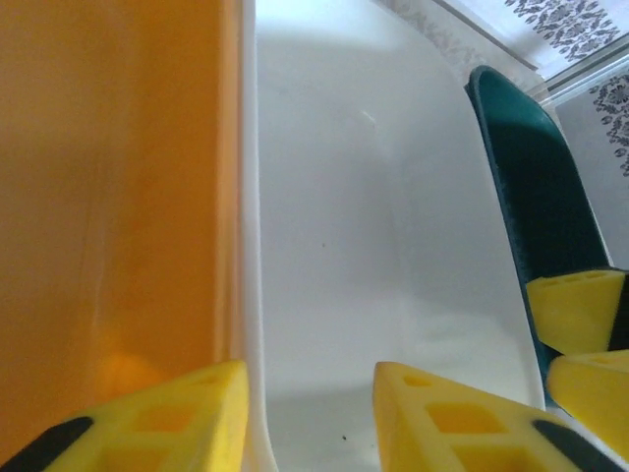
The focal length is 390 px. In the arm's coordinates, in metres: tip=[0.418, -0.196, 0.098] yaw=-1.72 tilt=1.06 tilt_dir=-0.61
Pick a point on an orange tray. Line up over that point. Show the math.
Orange tray: pixel (121, 88)
Going straight down, the gripper lands at: (275, 384)
Gap right in the image ≈ -0.051 m
Gap up in the image ≈ 0.122 m
Image right, in the arm's axes = (cos(yaw), sin(yaw)) = (cos(-1.72), sin(-1.72)) = (-0.149, -0.989)
Image up, in the arm's axes = (-sin(yaw), cos(yaw)) = (0.989, -0.149)
Move = gap right × image right + gap up × image up = -0.051 × (-0.149, -0.989) + 0.122 × (0.989, -0.149) = (0.128, 0.032) m
Target = tip + move = (0.418, -0.196) + (0.128, 0.032) = (0.546, -0.164) m
Length of the move = √(0.128² + 0.032²) = 0.132 m
Lined up before the move (within 0.02 m)? 0.132 ≥ 0.02, so no
